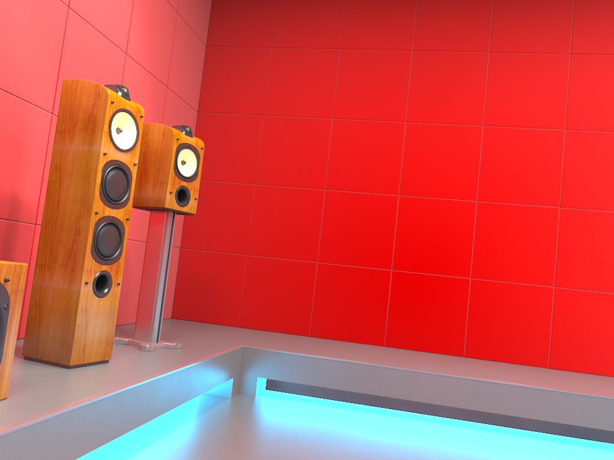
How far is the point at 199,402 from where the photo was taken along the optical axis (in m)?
2.55

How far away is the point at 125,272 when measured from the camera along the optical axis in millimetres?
3098

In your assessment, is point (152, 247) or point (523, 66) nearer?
point (152, 247)

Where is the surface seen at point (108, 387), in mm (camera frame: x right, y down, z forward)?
(-615, 487, 1646)

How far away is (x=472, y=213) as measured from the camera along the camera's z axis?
11.3 feet

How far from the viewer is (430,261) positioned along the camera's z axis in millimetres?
3454

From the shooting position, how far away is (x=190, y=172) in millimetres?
2539

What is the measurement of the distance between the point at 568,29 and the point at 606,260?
1.51 metres

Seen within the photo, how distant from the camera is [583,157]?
3.34 m

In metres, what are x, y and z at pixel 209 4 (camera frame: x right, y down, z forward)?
(-0.72, -1.66, 3.91)

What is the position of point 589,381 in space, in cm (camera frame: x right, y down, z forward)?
(153, 82, 288)

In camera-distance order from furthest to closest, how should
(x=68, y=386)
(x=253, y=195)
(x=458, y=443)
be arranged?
(x=253, y=195)
(x=458, y=443)
(x=68, y=386)

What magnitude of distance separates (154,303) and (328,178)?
5.30ft

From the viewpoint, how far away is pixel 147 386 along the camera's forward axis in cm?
180

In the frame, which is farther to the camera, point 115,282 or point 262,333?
point 262,333

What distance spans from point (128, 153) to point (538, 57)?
274 centimetres

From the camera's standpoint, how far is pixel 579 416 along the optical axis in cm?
247

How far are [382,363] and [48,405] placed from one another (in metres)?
1.72

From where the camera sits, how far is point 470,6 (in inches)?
141

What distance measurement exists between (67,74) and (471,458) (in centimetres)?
242

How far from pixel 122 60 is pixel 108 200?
1.26 m

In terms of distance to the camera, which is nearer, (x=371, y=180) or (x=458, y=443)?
(x=458, y=443)

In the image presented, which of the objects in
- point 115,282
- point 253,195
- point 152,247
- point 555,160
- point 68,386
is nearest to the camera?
point 68,386
